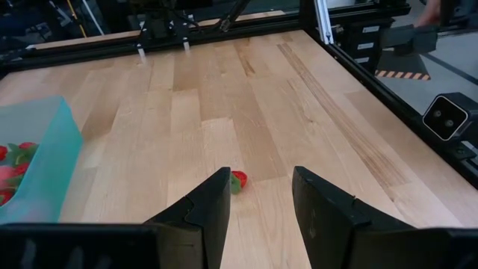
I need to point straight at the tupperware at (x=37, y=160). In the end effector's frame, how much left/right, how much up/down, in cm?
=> It's 21.9 centimetres left and 5.1 centimetres down in the gripper's frame.
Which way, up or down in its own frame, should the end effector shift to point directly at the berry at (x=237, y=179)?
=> In gripper coordinates, the vertical direction toward the berry at (x=237, y=179) is down.
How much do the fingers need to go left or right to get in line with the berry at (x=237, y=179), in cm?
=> 1.4 centimetres left.
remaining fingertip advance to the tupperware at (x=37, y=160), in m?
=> Around 0.125 metres forward.
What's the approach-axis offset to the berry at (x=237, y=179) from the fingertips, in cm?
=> 13.4 centimetres ahead.
